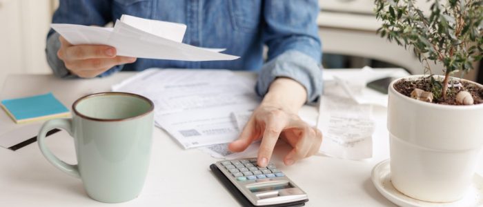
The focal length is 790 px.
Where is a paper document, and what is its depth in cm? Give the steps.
Location: (142, 39)
Opposite edges: (51, 25), (237, 57)
Span in the image = √((237 − 51)² + (57 − 25)²) = 189 px
True span ≈ 23.0 cm
Depth = focal length × true span / span in the image = 790 × 23.0 / 189 = 96.1 cm
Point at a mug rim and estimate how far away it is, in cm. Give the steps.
Location: (112, 94)
Opposite edges: (72, 106), (154, 105)
Span in the image = √((154 − 72)² + (106 − 105)²) = 82 px
True span ≈ 9.1 cm
Depth = focal length × true span / span in the image = 790 × 9.1 / 82 = 87.7 cm
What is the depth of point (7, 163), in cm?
97.0
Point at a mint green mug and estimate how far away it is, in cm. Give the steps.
Location: (107, 144)
Opposite edges: (106, 202), (107, 93)
Span in the image = √((107 − 106)² + (202 − 93)²) = 109 px
True span ≈ 12.0 cm
Depth = focal length × true span / span in the image = 790 × 12.0 / 109 = 87.0 cm
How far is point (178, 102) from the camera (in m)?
1.20
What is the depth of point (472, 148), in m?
0.88
